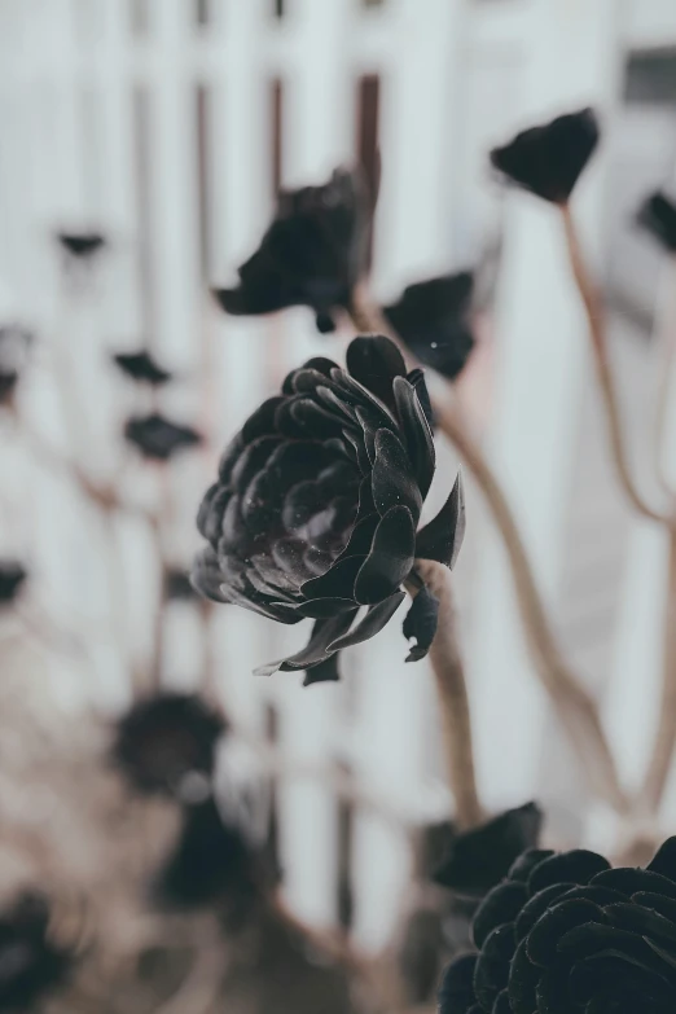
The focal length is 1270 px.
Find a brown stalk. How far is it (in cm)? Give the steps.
Location: (526, 592)
Edge pixels: (363, 289), (623, 810)
Span in pixels = √((623 - 363)² + (810 - 289)²) = 582 px
True span ≈ 32.0 cm
Depth = focal length · true span / span in pixels = 1270 · 32.0 / 582 = 69.8 cm
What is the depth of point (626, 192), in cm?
94.5
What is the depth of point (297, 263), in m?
0.639
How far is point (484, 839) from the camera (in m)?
0.564
